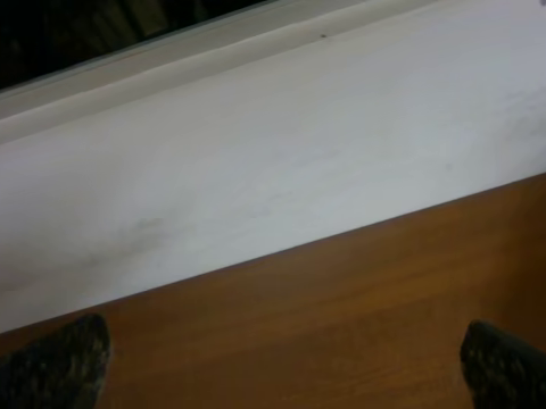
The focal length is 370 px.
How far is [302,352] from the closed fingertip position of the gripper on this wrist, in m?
0.487

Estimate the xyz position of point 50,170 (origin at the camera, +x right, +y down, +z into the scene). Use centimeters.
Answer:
(-25.4, -3.9, 43.5)

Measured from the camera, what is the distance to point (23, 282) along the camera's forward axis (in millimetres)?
596

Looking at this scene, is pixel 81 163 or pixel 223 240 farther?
pixel 223 240

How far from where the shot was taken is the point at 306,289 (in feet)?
1.973

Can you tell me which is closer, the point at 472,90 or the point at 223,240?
the point at 472,90

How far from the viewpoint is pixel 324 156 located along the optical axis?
48.9 cm

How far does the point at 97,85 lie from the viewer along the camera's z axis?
378 millimetres

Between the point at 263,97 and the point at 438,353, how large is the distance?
41.1 centimetres

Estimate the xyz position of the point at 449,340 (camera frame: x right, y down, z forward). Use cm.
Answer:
(24.7, 19.0, 49.9)

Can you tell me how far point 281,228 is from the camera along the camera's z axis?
1.982 ft

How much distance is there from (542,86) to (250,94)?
37.8cm

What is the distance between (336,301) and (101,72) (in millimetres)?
441

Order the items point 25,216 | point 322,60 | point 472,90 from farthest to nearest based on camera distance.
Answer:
point 25,216 > point 472,90 > point 322,60

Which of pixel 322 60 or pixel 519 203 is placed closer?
pixel 322 60

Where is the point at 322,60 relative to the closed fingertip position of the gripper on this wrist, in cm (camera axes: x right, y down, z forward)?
(4.8, -18.3, 28.6)

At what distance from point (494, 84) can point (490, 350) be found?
0.461m

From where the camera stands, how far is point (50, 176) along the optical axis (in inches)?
17.42

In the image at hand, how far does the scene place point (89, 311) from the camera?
684mm

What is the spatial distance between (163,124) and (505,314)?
20.34 inches

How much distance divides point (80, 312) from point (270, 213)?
411mm

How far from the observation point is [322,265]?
619mm

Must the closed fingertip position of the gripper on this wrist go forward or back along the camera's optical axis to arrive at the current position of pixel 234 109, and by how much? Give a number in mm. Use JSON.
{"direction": "forward", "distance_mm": 315}

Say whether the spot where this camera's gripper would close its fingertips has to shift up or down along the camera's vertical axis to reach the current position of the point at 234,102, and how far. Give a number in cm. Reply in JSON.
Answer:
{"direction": "up", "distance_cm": 14.4}

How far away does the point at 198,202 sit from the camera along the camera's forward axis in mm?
520

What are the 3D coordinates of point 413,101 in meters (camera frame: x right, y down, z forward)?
(0.172, -0.126, 0.442)

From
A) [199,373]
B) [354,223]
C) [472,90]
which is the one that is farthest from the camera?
[354,223]
